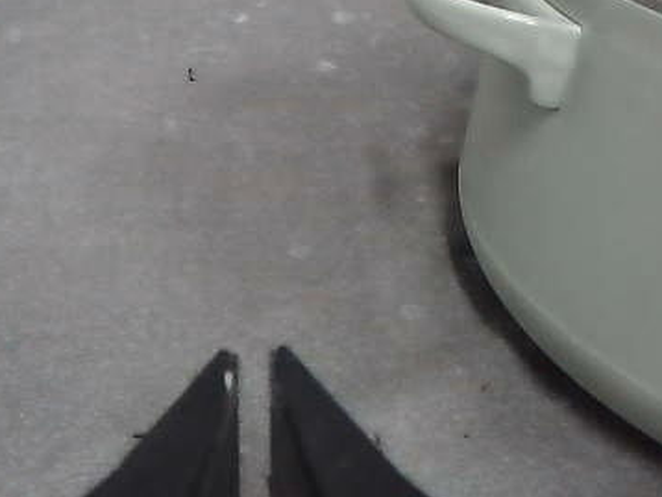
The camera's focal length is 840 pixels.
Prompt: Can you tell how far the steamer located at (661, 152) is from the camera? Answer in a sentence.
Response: In camera coordinates, the steamer located at (661, 152) has a depth of 20.9 centimeters.

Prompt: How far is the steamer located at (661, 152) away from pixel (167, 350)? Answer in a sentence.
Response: Taking depth into account, the steamer located at (661, 152) and pixel (167, 350) are 16.9 centimeters apart.

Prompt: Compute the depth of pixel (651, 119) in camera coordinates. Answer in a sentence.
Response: The distance from the camera to pixel (651, 119) is 20.9 centimeters.

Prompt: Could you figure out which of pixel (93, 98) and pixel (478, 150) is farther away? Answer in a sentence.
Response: Of pixel (93, 98) and pixel (478, 150), the more distant from the viewpoint is pixel (93, 98).

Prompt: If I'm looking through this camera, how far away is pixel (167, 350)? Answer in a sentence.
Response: The estimated depth of pixel (167, 350) from the camera is 29.0 centimeters.

